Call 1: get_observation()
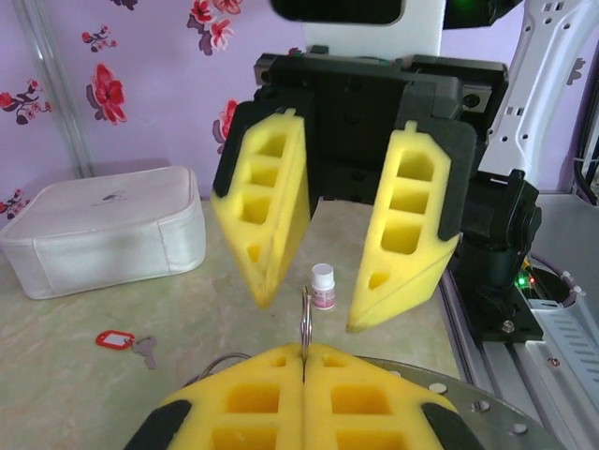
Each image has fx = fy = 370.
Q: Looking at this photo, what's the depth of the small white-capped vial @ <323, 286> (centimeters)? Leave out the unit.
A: 42.9
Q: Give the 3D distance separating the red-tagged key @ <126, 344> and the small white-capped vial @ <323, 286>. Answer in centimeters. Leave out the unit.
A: 23.1
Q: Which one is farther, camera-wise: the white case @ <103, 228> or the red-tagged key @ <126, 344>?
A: white case
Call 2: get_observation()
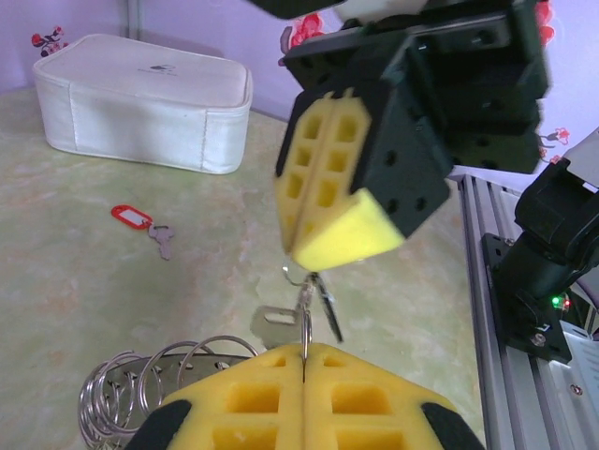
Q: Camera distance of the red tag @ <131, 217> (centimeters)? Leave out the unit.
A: 38.8
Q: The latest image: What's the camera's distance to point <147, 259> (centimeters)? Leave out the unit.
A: 34.7
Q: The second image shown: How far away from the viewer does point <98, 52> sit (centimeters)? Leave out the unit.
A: 50.5
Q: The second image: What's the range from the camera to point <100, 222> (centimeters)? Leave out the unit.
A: 37.3
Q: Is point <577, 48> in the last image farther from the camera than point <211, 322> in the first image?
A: yes
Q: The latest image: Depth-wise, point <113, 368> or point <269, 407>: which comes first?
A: point <269, 407>
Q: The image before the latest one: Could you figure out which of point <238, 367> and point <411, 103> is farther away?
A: point <411, 103>
